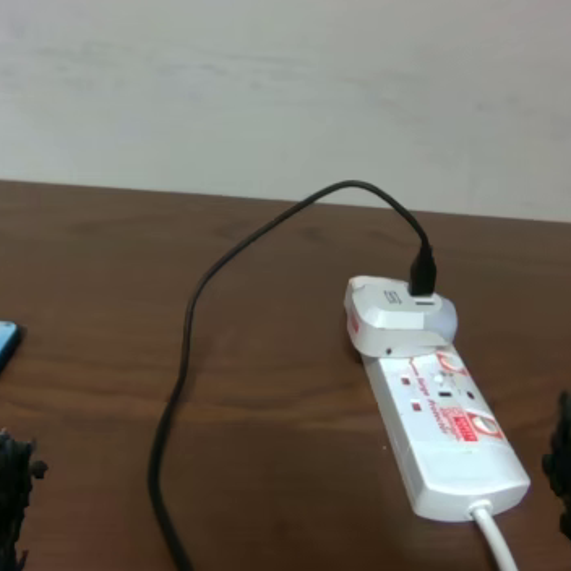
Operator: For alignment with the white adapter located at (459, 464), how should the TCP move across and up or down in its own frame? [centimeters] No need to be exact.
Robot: right 10, then down 13
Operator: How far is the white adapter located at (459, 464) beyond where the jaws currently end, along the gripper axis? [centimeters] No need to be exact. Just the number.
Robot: 14
